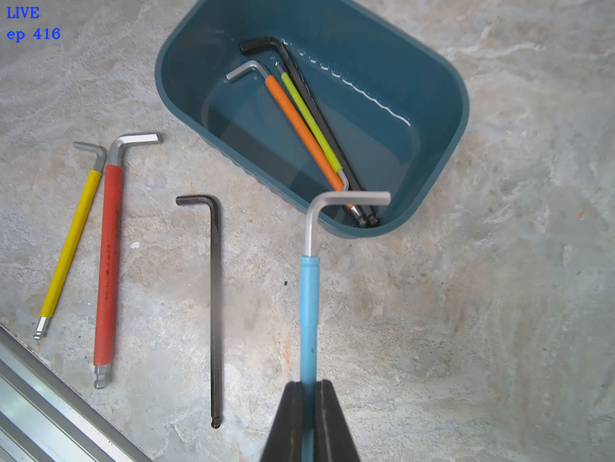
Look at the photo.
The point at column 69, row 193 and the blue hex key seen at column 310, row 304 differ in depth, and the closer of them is the blue hex key seen at column 310, row 304.
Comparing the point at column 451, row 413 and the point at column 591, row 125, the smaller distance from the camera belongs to the point at column 451, row 413.
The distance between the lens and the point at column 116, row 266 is 255 mm.
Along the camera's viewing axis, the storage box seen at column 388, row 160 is 271 mm out.
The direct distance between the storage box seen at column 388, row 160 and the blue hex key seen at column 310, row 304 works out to 220 mm.
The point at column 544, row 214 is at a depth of 261 mm.
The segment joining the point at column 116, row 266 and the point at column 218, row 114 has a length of 179 mm.
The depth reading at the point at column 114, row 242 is 257 mm.
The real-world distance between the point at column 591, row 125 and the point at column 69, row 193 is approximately 560 mm.
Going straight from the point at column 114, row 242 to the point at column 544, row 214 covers 430 mm.
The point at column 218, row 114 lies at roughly 289 mm from the camera.
